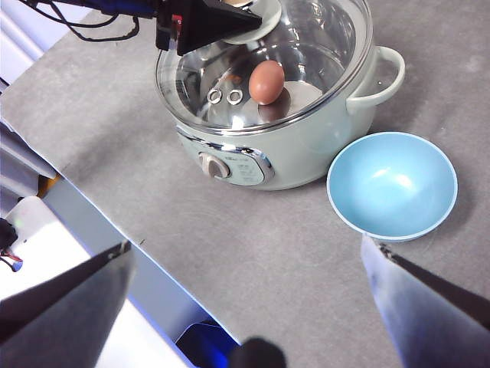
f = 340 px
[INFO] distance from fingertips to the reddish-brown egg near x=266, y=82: 32 centimeters
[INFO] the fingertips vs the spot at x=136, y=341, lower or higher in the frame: higher
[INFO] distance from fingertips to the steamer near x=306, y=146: 23 centimeters
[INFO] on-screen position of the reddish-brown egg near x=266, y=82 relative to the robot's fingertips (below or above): above
